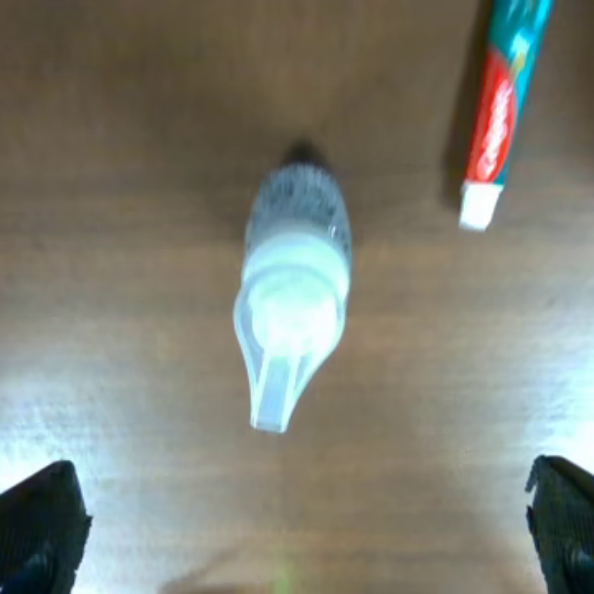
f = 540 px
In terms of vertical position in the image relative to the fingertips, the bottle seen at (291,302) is further up.
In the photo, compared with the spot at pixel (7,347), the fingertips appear lower.
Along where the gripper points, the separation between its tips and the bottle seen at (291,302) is 0.087 m.
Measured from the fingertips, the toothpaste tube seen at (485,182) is 0.242 m away.
